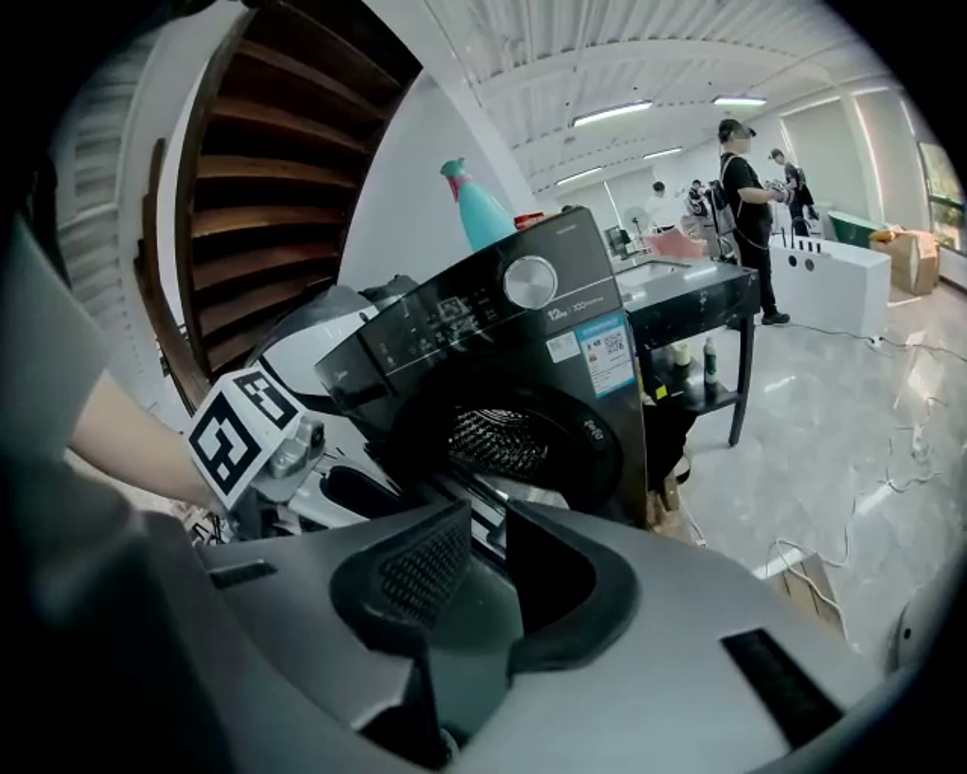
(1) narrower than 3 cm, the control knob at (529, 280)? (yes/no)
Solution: no
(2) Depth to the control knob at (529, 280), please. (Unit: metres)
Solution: 0.251 m
